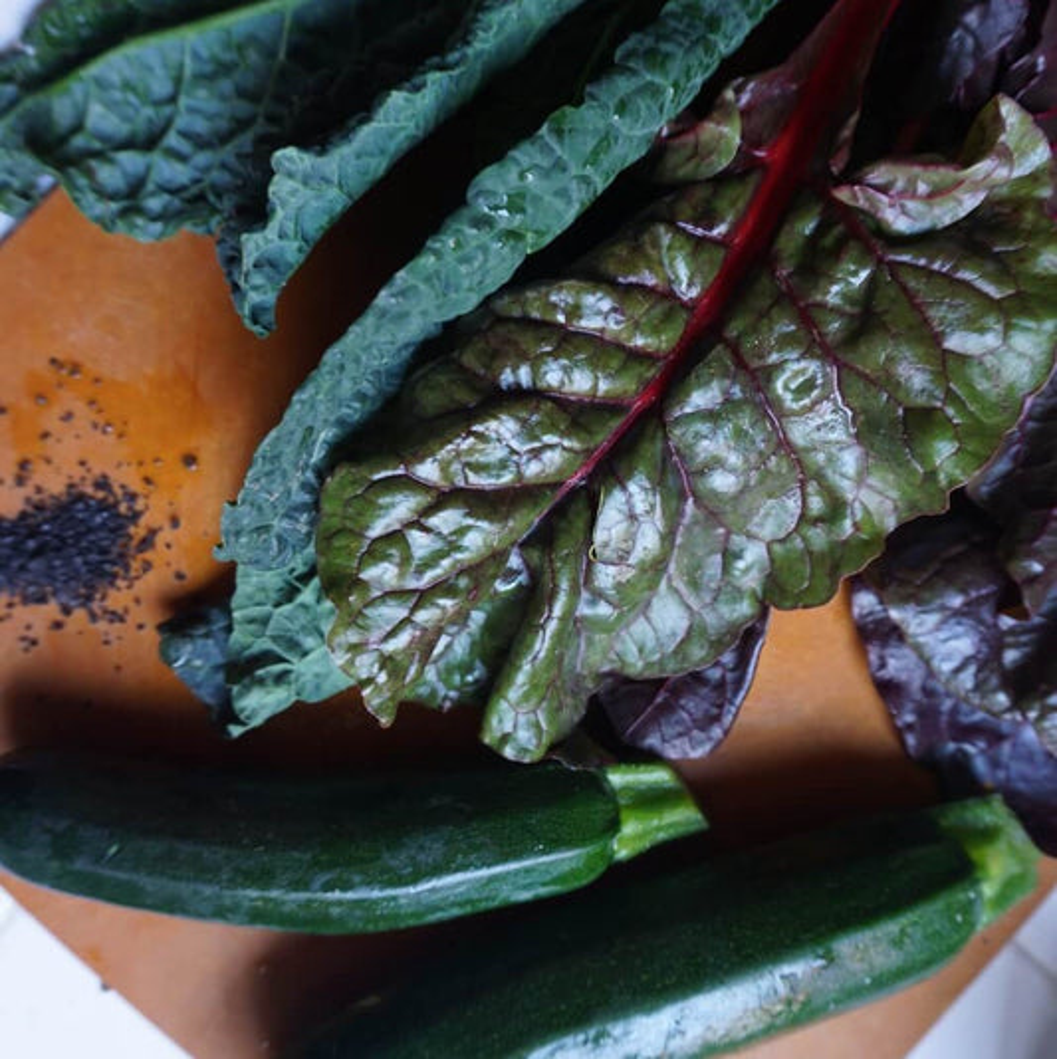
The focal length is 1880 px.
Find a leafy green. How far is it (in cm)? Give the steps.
Location: (278, 643)
Opposite edges: (266, 718), (290, 568)
Size in the image = √((290 − 266)² + (718 − 568)²) = 152 px
Actual size ≈ 4.1 cm
Distance from the camera = focal length × actual size ÷ size in the image = 1880 × 4.1 ÷ 152 = 50.7 cm
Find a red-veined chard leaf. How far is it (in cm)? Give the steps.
Location: (685, 703)
Opposite edges: (617, 734), (758, 657)
Size in the image = √((758 − 617)² + (734 − 657)²) = 161 px
Actual size ≈ 4.5 cm
Distance from the camera = focal length × actual size ÷ size in the image = 1880 × 4.5 ÷ 161 = 52.5 cm
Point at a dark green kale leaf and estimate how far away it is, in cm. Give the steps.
Location: (201, 653)
Opposite edges: (191, 611), (221, 722)
Size in the image = √((221 − 191)² + (722 − 611)²) = 115 px
Actual size ≈ 3.2 cm
Distance from the camera = focal length × actual size ÷ size in the image = 1880 × 3.2 ÷ 115 = 52.3 cm
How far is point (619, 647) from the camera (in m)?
0.475
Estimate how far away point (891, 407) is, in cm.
45.1
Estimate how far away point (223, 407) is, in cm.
52.1
